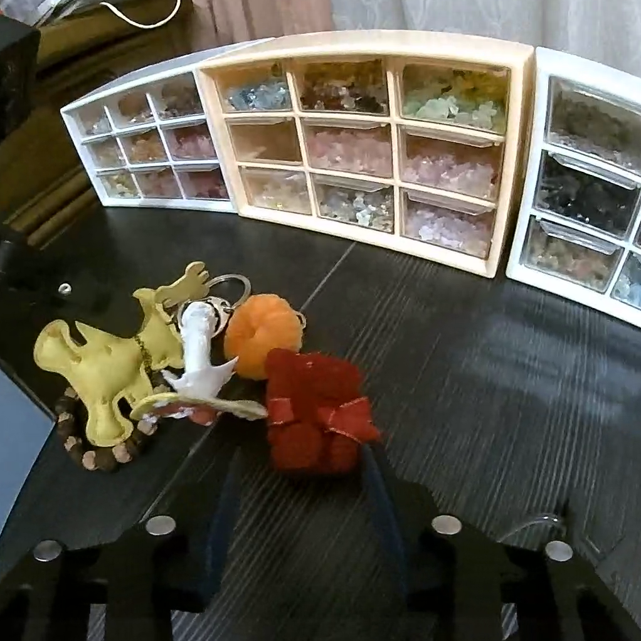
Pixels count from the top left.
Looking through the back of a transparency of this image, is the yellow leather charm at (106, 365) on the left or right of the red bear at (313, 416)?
right
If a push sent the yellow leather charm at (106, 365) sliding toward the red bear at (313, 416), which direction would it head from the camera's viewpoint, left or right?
right
